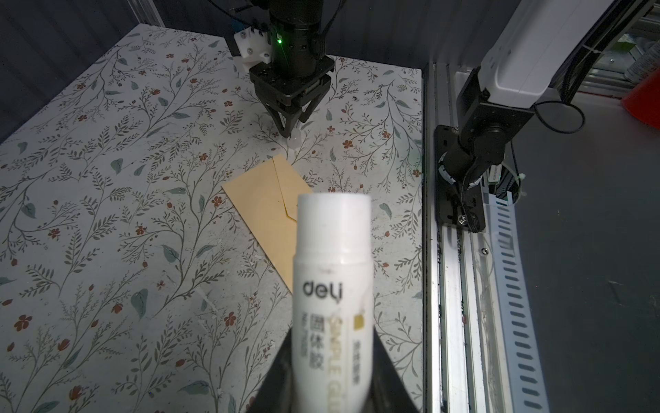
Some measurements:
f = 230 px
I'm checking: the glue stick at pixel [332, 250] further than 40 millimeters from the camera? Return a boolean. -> true
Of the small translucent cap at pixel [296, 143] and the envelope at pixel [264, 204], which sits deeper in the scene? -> It would be the small translucent cap.
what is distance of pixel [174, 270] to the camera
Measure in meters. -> It's roughly 0.304 meters from the lens.
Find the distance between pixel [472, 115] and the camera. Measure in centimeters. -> The depth is 27.9 centimeters.
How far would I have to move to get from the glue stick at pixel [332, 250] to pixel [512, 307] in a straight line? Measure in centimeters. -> Estimated: 35.5 centimeters.
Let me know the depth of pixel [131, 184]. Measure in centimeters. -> About 36.2 centimeters from the camera.
